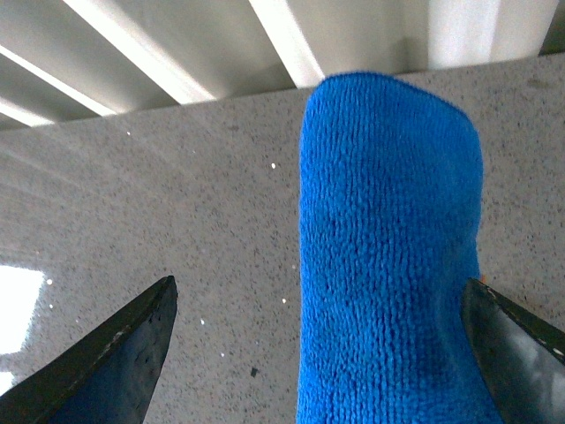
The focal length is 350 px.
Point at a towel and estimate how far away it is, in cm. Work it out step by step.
Pixel: (391, 161)
Endpoints: (300, 248), (475, 248)
Apparent span = 475 - 300 = 175 px
True span ≈ 6.2 cm
Distance = focal length * true span / apparent span = 350 * 6.2 / 175 = 12.4 cm
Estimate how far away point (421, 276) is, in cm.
10.0
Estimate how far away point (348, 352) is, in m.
0.099
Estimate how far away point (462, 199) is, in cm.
12.1
